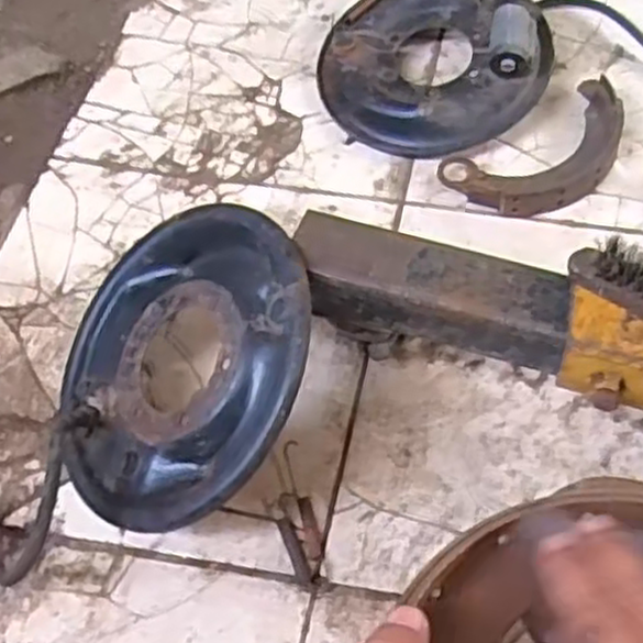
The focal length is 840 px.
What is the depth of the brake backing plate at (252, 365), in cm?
70.4
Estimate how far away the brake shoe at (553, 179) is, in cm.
92.5
